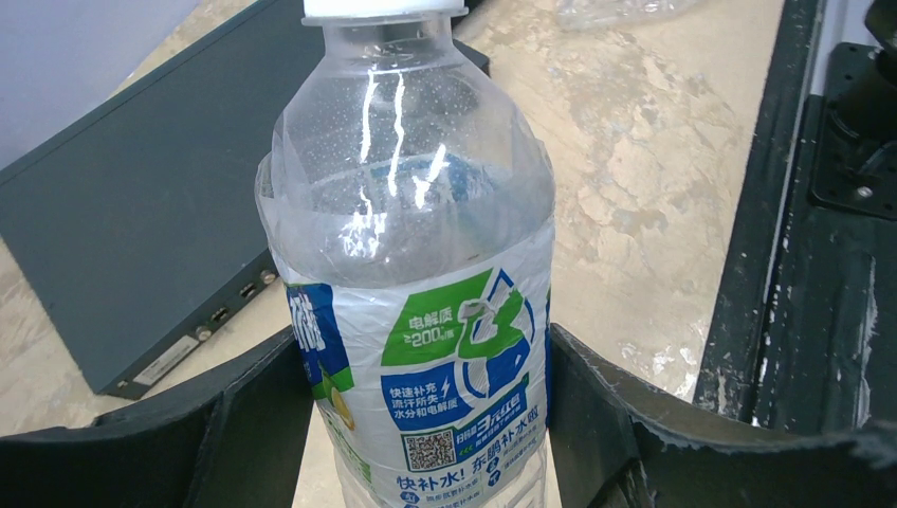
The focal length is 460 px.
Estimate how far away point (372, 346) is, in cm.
8.5
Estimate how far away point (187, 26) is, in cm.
60.1
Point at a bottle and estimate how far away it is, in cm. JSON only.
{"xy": [408, 264], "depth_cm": 8.0}
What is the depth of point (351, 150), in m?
0.081
